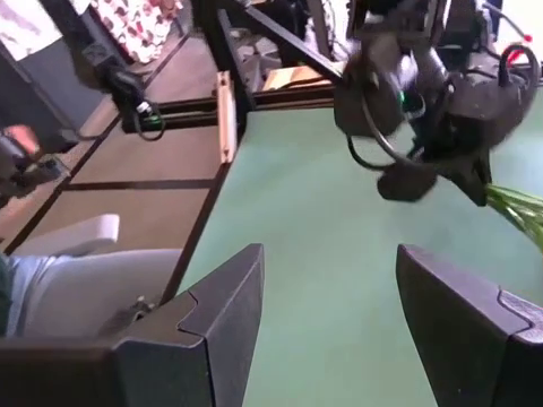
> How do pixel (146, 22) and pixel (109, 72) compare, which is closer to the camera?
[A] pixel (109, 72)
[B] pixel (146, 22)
A
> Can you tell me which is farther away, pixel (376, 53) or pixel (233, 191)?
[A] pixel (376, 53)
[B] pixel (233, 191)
B
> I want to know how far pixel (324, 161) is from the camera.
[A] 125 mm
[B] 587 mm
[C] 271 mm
B
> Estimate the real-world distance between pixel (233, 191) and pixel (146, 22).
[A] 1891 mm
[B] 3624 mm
B
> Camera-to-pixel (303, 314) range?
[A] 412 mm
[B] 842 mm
A
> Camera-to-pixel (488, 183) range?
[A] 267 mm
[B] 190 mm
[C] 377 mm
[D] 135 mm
C
